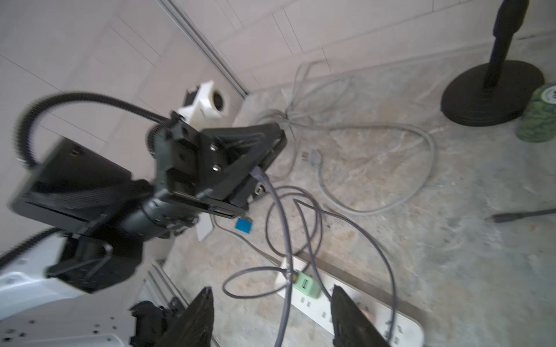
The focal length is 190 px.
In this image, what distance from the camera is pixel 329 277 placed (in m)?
0.347

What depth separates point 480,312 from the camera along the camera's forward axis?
0.806ft

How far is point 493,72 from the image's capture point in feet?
0.985

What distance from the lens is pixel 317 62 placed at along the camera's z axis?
56.5cm

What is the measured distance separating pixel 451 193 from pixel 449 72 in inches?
9.48

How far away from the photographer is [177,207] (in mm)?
187

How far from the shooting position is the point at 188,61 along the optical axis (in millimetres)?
686

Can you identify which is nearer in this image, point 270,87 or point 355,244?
point 355,244

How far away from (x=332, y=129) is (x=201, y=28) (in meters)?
0.538

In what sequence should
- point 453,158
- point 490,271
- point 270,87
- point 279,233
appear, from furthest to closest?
point 270,87, point 279,233, point 453,158, point 490,271

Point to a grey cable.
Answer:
[281,216]

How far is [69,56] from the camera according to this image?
0.507m

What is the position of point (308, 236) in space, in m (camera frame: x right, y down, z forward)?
(0.086, 0.108, 0.426)

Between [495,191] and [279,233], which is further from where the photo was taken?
[279,233]

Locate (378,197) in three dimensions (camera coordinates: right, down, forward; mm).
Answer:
(209, 25, 373)

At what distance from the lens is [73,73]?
516 millimetres

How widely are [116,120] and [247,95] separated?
0.481 m

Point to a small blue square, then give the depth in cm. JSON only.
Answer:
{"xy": [243, 225], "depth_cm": 55.9}

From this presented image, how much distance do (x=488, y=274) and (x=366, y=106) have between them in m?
0.359
